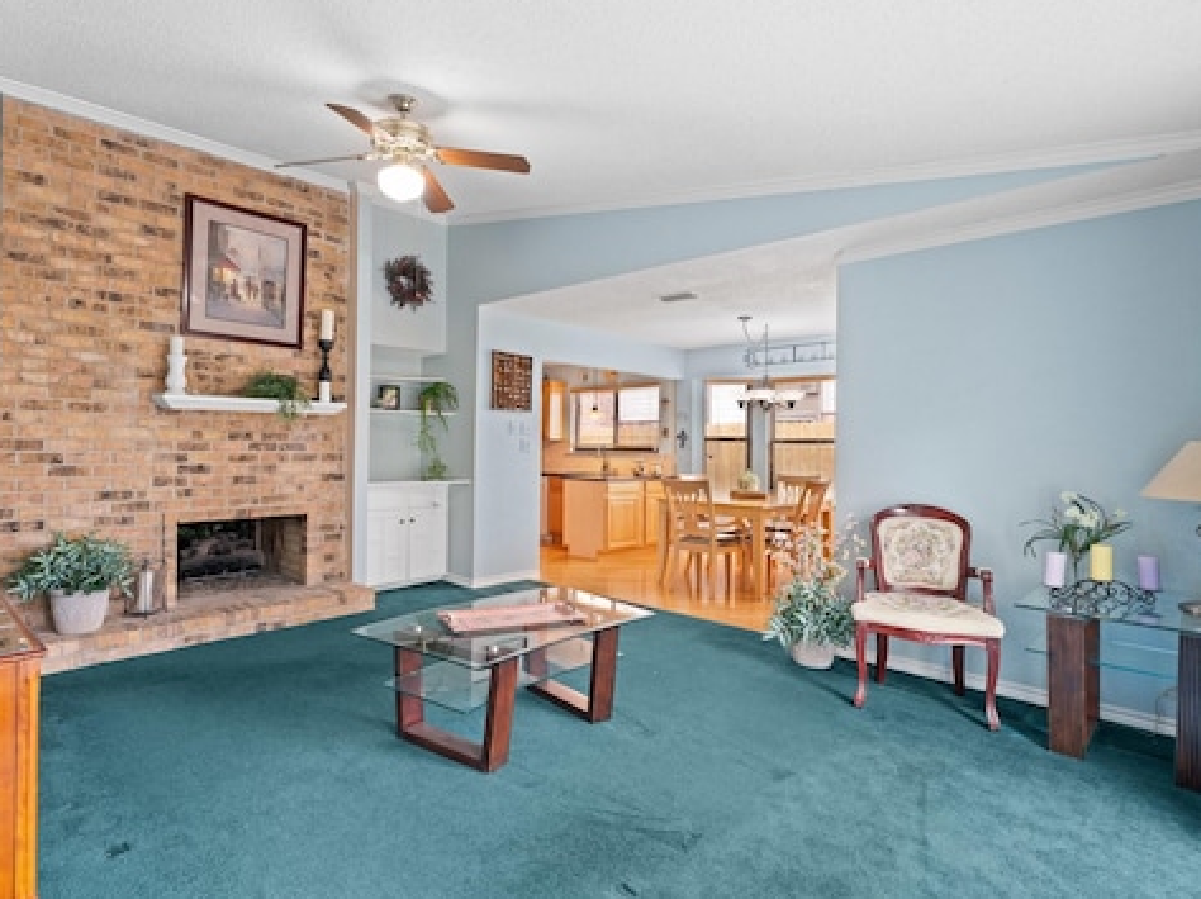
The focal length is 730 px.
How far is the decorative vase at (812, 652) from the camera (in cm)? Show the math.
Endpoints: (786, 649), (835, 659)
Actual span ≈ 26.2 cm
Span in pixels = sqrt((835 - 786)^2 + (659 - 649)^2) = 50 px
Depth = focal length * actual span / span in pixels = 730 * 26.2 / 50 = 382.5 cm
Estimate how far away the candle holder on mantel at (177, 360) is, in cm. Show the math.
Endpoints: (176, 334), (175, 394)
Actual span ≈ 33.9 cm
Span in pixels = sqrt((176 - 175)^2 + (394 - 334)^2) = 60 px
Depth = focal length * actual span / span in pixels = 730 * 33.9 / 60 = 412.4 cm
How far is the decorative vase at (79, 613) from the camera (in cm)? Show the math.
Endpoints: (49, 610), (109, 610)
Actual span ≈ 30.8 cm
Span in pixels = 109 - 49 = 60 px
Depth = focal length * actual span / span in pixels = 730 * 30.8 / 60 = 374.7 cm
